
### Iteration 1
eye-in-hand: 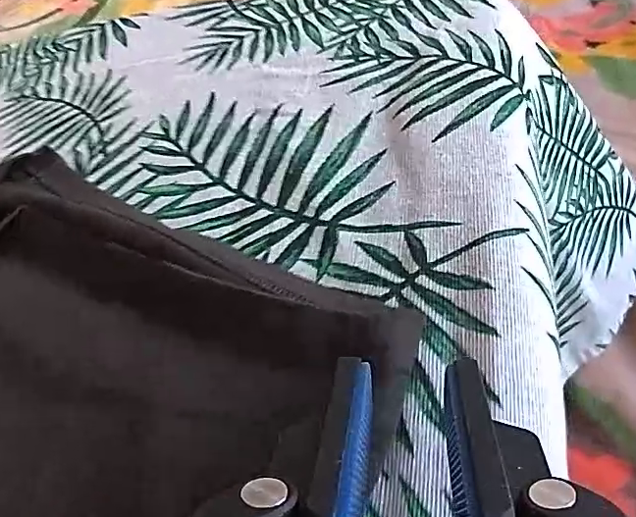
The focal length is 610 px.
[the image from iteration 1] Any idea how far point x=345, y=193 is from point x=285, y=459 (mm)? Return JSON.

{"estimate_mm": 95}

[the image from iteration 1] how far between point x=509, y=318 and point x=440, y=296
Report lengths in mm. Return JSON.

{"estimate_mm": 17}


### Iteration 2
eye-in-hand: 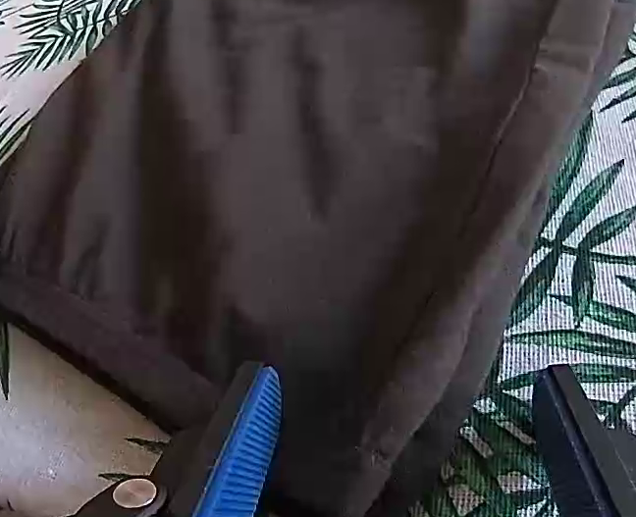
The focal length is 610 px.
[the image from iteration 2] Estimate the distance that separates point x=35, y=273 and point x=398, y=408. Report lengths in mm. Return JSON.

{"estimate_mm": 117}

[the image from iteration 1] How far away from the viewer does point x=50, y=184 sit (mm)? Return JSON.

{"estimate_mm": 189}

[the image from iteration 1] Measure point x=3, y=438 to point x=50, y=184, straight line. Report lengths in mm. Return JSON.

{"estimate_mm": 83}

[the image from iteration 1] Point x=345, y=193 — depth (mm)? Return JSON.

{"estimate_mm": 170}

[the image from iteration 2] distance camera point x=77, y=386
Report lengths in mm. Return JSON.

{"estimate_mm": 156}

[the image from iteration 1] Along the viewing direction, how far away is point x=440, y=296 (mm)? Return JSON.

{"estimate_mm": 141}

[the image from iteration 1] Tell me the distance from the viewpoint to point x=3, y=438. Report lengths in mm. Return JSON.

{"estimate_mm": 142}

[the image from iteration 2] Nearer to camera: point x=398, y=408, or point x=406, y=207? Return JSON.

{"estimate": "point x=398, y=408"}

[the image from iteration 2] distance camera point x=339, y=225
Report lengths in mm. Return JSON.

{"estimate_mm": 161}

